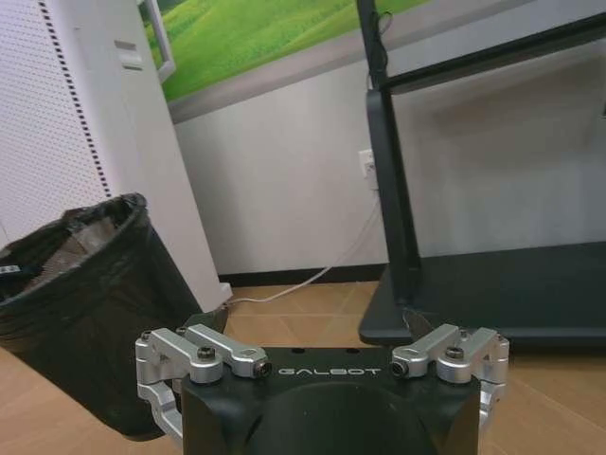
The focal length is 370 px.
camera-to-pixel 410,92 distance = 1035 mm.
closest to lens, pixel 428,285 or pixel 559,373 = Pixel 559,373.
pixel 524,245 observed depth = 1025 mm.
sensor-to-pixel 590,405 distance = 585 mm.
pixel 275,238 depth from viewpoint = 1385 mm.
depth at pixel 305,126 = 1202 mm.
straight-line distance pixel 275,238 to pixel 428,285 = 620 mm.
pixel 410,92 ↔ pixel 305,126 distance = 339 mm.
